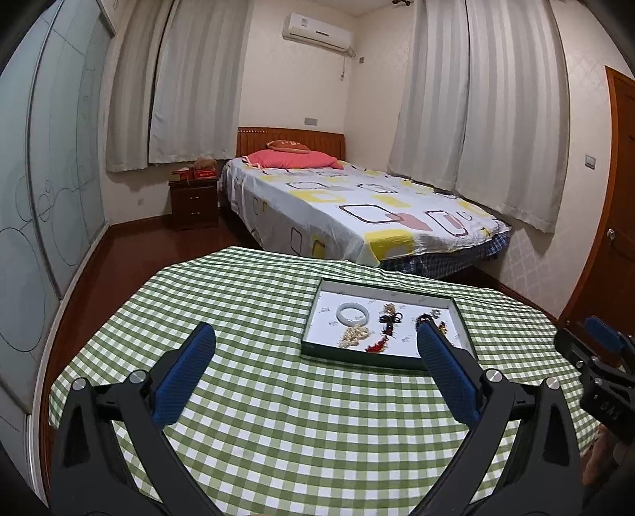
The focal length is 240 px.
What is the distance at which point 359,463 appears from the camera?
0.226 m

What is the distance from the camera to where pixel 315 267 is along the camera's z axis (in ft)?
2.200

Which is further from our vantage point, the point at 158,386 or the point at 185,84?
the point at 185,84

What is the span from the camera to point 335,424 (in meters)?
0.282

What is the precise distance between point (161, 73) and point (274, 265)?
2.246 meters

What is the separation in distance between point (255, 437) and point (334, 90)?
324.7 centimetres

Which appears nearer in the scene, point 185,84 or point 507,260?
point 507,260

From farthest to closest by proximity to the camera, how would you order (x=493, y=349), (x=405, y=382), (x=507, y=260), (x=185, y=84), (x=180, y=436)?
(x=185, y=84) → (x=507, y=260) → (x=493, y=349) → (x=405, y=382) → (x=180, y=436)

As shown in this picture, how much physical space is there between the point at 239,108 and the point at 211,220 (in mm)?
1145

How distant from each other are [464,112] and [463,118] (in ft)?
0.200

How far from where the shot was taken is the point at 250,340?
0.414 meters

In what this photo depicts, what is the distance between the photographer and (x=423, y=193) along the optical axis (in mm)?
1671

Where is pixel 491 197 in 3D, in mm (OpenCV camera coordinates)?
(1275, -430, 1426)

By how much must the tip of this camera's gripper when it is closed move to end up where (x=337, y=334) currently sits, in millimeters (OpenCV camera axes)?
(38, 113, 319)

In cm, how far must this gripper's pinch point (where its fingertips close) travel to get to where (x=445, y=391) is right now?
7.7

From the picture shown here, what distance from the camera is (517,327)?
1.539 ft

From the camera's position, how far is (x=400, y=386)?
0.346 metres

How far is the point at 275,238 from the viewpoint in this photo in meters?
1.281

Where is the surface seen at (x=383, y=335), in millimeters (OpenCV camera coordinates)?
(131, 156, 454)

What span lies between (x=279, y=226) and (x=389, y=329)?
865 millimetres

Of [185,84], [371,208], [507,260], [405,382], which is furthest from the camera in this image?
[185,84]

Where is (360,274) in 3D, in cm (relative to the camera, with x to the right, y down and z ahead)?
(12.1, 5.0, 67.3)

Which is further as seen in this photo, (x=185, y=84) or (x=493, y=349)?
(x=185, y=84)

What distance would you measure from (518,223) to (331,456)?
6.183 feet

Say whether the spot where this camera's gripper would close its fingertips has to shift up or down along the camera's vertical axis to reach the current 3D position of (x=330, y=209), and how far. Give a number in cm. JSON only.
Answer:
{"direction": "up", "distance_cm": 21.6}

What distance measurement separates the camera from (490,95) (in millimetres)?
1179

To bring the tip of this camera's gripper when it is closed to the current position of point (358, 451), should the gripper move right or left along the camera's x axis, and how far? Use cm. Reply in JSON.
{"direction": "right", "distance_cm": 5.5}
